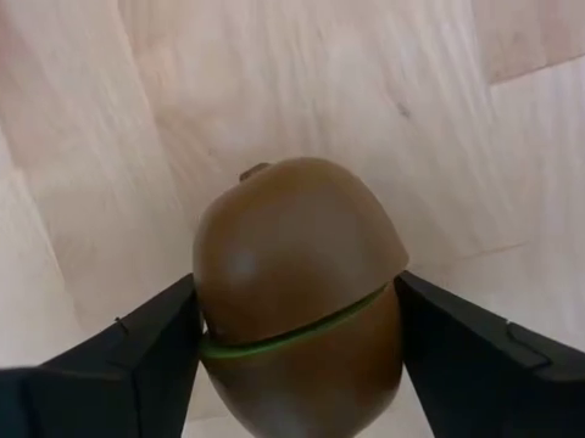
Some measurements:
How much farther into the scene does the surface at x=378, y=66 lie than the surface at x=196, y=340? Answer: About 2.4 centimetres
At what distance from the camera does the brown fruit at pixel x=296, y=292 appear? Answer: About 8.1 centimetres
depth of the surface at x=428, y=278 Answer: About 12.3 centimetres
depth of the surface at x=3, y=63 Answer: About 11.3 centimetres
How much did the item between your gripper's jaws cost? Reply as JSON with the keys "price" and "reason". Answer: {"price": null, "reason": "The photo shows no price, so I can't tell what it cost."}
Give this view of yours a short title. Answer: Gripping a Rounded Brown Object
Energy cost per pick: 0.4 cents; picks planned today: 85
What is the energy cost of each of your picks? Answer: 0.4 cents
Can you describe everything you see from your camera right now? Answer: A rounded brown object, which looks like a fruit or a model of one, sits between two black gripper jaws near the bottom of the view. A thin green line runs across it where its upper and lower parts meet. Behind it is a pale wooden surface with visible grain and board seams.
